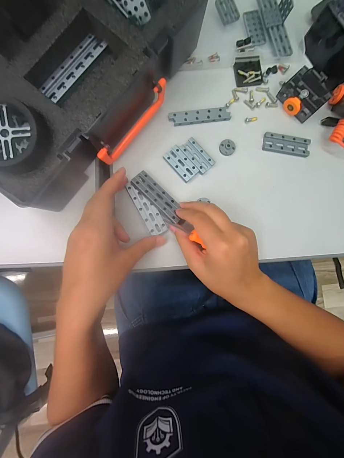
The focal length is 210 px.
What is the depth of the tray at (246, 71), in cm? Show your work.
Edges: (248, 57), (248, 86)
Actual size: about 4.3 cm
Size in pixels = 86 - 57 = 29 px
Distance = focal length * actual size / size in pixels = 210 * 4.3 / 29 = 31.1 cm
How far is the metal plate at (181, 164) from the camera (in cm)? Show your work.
Edges: (168, 150), (193, 177)
Actual size: about 5.0 cm
Size in pixels = sqrt((193 - 168)^2 + (177 - 150)^2) = 37 px
Distance = focal length * actual size / size in pixels = 210 * 5.0 / 37 = 28.4 cm
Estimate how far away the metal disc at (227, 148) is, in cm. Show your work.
Edges: (227, 139), (227, 156)
Actual size: about 2.4 cm
Size in pixels = 156 - 139 = 17 px
Distance = focal length * actual size / size in pixels = 210 * 2.4 / 17 = 29.6 cm
